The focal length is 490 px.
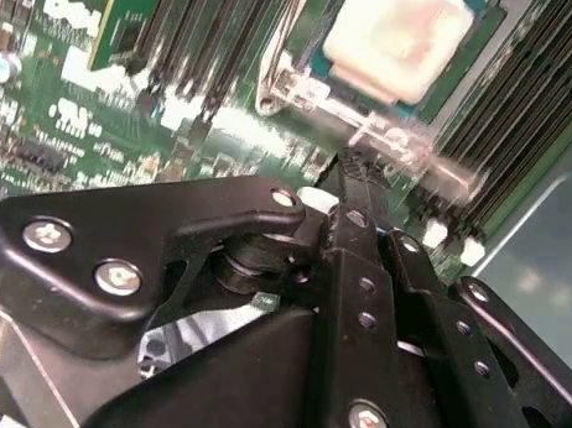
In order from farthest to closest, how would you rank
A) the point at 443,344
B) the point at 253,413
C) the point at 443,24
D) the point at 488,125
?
the point at 488,125
the point at 443,24
the point at 443,344
the point at 253,413

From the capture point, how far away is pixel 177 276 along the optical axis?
96mm

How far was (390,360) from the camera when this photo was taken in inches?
2.94

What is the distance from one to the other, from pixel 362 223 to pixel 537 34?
0.373ft

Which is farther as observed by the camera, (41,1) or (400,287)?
(41,1)

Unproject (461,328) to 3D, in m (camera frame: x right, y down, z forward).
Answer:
(0.034, 0.022, 0.093)

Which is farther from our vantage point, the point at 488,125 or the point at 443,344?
the point at 488,125

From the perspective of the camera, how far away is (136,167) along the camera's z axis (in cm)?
20.8

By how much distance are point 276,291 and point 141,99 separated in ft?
0.324

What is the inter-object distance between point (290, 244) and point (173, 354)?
4.31 inches

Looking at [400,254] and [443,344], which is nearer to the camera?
[443,344]

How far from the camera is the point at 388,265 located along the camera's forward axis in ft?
0.385

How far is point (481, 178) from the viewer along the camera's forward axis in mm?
204

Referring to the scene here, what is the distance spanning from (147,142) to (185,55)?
4.1 centimetres

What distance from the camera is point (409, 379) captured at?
83 mm

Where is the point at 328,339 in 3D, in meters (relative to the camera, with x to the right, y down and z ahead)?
(0.006, 0.019, 0.074)

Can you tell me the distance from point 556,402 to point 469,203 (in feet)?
0.417

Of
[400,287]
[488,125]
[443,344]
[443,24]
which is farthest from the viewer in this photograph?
[488,125]

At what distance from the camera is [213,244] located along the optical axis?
0.099 m

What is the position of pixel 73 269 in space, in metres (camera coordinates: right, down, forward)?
(-0.029, 0.007, 0.068)

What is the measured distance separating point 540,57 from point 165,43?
0.457 feet

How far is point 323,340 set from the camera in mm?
76

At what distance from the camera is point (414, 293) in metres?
0.102
